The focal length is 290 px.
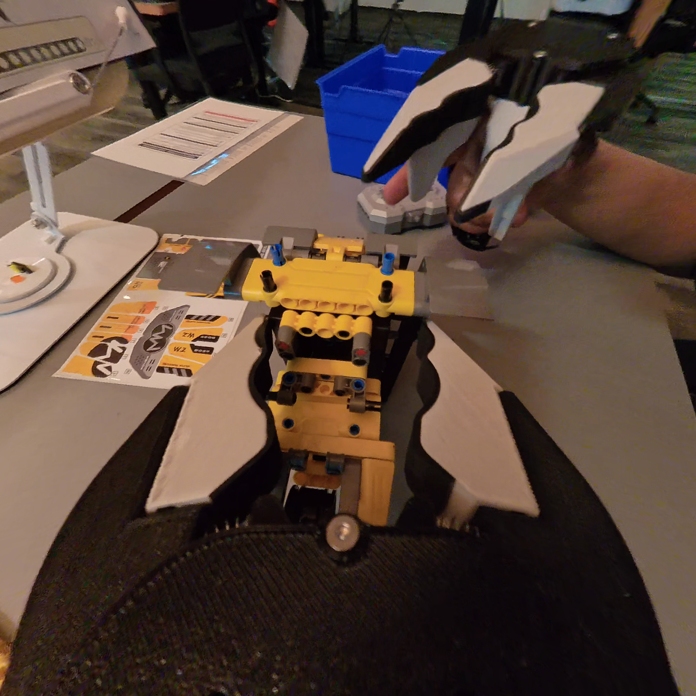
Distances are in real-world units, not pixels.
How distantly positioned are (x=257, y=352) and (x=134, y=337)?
21.5 cm

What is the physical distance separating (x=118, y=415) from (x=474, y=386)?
0.24m

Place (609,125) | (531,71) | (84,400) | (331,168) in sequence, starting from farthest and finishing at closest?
(331,168)
(84,400)
(531,71)
(609,125)

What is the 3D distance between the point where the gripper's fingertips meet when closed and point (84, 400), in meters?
0.22

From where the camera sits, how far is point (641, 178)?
0.26 meters

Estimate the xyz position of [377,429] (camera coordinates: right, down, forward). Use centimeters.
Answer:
(1.3, 3.5, 12.7)

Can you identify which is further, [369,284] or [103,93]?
[103,93]

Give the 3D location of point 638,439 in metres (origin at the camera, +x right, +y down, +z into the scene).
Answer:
(0.209, 0.066, 0.210)

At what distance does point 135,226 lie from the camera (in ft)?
1.12

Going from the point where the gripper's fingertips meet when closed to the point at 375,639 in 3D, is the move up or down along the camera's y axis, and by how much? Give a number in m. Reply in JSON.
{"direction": "down", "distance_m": 0.055}

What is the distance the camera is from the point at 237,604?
0.04 metres

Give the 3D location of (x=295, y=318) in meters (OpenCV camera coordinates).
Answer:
(-0.022, -0.012, 0.124)

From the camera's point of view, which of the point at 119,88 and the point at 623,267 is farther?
the point at 623,267

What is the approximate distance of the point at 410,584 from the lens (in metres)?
0.05

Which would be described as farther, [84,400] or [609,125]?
[84,400]

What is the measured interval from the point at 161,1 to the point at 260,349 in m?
2.31

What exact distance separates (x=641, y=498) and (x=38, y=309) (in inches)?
19.51

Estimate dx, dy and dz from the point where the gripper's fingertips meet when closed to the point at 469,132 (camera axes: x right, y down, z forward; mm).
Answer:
(76, -120, 30)

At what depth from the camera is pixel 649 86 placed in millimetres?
2932

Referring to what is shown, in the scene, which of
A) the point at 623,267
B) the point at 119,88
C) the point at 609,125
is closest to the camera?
the point at 609,125

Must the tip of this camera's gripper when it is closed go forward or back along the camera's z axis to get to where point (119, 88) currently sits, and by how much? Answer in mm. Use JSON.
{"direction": "forward", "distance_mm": 93}

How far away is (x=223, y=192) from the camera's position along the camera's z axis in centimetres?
39.2

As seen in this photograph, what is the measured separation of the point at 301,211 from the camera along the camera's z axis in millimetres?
370

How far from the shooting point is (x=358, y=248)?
0.14 meters

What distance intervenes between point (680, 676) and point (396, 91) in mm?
669

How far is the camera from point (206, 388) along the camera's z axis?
0.294 feet

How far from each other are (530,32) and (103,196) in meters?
0.48
